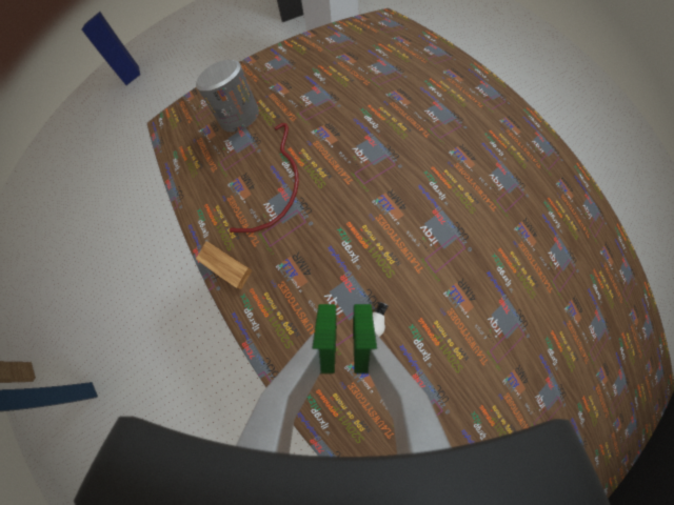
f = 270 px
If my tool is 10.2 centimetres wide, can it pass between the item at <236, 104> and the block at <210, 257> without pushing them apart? yep
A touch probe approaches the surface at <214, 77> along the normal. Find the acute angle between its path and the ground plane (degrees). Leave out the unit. 90
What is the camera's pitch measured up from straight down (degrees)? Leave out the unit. 15
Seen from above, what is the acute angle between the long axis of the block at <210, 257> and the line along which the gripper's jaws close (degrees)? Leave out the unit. 29
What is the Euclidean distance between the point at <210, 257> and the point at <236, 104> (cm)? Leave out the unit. 23.3
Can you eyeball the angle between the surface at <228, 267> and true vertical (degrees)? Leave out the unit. 90
